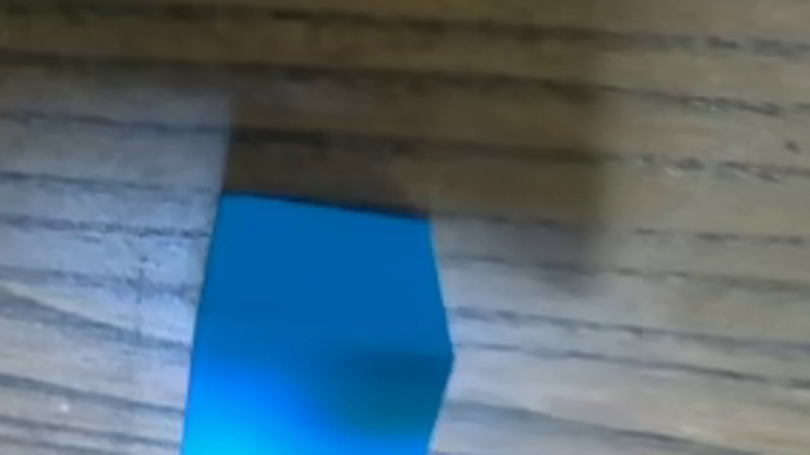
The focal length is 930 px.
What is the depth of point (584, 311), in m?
0.120
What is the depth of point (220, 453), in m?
0.099
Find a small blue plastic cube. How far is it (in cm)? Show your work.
Position in the image: (322, 342)
Endpoints: (194, 346), (447, 380)
Size in the image = √((447 − 194)² + (380 − 346)²) = 255 px
Real size ≈ 2.6 cm
Distance from the camera = focal length × real size ÷ size in the image = 930 × 2.6 ÷ 255 = 9.5 cm
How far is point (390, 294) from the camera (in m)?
0.100
